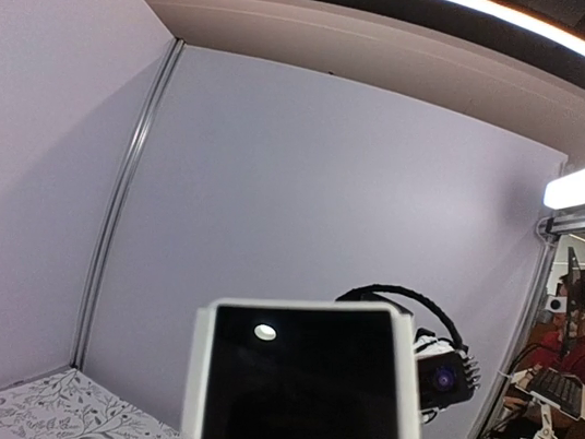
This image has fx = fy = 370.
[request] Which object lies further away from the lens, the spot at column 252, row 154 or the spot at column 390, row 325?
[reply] spot at column 252, row 154
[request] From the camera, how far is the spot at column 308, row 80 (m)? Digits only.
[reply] 0.851
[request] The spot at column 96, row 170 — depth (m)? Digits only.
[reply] 0.797
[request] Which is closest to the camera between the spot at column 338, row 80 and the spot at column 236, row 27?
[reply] spot at column 338, row 80
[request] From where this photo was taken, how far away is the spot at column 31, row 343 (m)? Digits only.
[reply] 0.698
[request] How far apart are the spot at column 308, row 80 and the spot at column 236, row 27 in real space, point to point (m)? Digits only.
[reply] 2.294
